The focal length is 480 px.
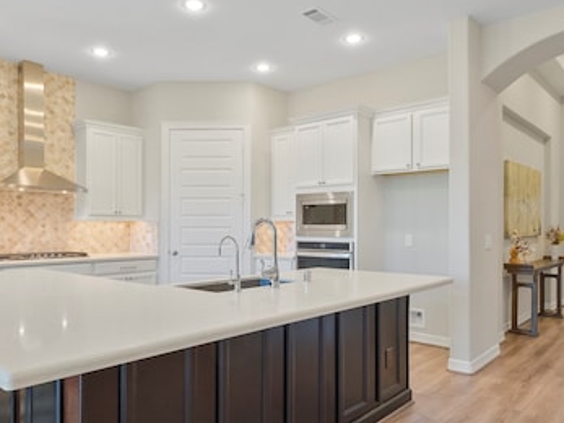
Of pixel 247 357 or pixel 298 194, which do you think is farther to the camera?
pixel 298 194

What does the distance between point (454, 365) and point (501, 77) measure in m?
2.57

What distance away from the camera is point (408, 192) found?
5.24 m

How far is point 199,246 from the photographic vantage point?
5.75 metres

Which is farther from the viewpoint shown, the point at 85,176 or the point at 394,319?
the point at 85,176

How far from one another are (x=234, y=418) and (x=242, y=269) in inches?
146

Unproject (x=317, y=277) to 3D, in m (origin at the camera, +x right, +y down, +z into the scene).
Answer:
(0.24, 0.45, 3.24)

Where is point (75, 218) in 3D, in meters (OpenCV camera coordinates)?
(-2.45, 0.09, 5.61)

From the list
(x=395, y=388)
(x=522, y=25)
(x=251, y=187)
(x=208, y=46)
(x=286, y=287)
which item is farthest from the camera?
(x=251, y=187)

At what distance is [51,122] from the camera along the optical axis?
5.52m

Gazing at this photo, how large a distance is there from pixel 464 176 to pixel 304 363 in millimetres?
2392

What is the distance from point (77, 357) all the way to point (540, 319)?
657cm

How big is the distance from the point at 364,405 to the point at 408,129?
2.94 metres

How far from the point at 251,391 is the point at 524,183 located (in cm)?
513

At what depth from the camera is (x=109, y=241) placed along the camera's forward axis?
607 cm

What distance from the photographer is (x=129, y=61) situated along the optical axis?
5.15m

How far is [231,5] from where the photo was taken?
3864mm

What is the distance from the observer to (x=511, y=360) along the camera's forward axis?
444cm

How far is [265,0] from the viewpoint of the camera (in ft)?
12.4

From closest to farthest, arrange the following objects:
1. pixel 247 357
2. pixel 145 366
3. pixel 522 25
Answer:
pixel 145 366, pixel 247 357, pixel 522 25

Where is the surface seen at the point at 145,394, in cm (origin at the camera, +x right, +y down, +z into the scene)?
(-51, 68, 175)

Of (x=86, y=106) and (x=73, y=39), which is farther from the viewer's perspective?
(x=86, y=106)

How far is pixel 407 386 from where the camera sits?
11.1 feet
